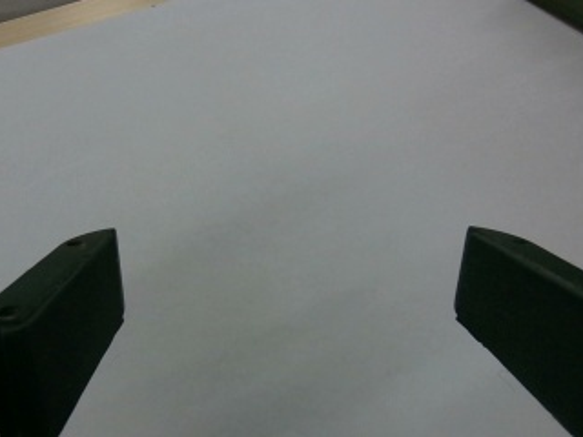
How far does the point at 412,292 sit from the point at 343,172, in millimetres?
77 millimetres

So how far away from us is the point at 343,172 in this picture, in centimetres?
22.5 centimetres

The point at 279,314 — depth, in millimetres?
176 millimetres

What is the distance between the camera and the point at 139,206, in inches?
8.3 inches

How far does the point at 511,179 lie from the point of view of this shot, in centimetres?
22.1 centimetres

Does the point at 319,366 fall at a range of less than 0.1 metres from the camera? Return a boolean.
False

